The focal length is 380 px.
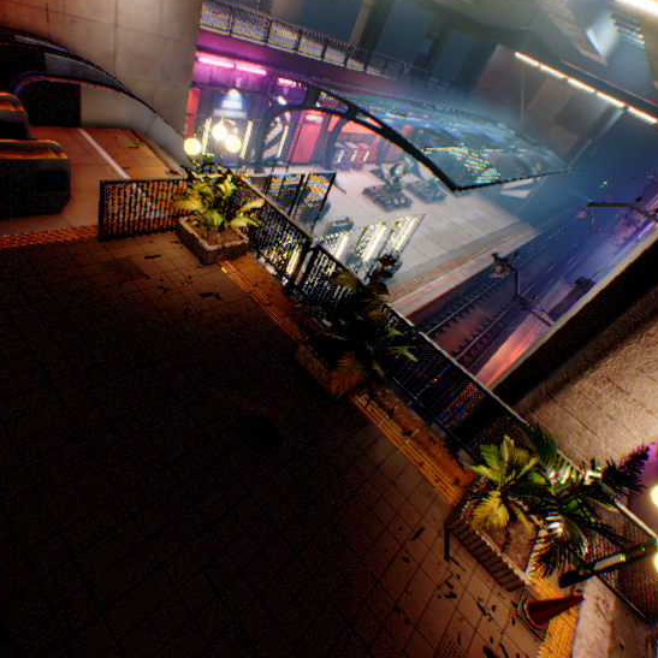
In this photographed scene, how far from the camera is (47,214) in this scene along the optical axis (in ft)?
22.0

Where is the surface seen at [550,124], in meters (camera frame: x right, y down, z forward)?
(22.18, -20.64, 38.37)

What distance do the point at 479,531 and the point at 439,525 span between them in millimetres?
557

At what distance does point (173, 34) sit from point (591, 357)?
16162 millimetres

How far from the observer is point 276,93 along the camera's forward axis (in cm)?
2312

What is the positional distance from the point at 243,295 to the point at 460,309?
2057 cm

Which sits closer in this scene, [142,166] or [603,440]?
[603,440]

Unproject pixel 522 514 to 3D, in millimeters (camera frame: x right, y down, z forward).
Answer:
(2394, 2277, 4965)

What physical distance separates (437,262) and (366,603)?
80.7ft

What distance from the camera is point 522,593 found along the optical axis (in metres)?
5.26

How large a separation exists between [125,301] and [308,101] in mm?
18626

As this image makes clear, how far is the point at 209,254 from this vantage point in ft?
23.6

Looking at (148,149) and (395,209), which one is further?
(395,209)

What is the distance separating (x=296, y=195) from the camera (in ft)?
33.5

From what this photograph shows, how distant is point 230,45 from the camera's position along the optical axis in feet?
62.6

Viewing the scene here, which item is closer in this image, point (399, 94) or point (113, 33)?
point (113, 33)

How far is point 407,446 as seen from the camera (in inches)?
247

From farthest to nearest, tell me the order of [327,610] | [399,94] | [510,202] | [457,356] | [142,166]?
[510,202] > [399,94] > [457,356] > [142,166] > [327,610]

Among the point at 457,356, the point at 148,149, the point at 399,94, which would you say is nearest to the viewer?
the point at 148,149

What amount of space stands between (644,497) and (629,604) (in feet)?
7.28

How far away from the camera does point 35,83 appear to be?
7940 mm

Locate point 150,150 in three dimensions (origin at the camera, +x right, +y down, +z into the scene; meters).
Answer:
(-4.66, -4.68, 9.71)

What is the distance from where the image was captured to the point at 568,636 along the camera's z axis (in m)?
5.17
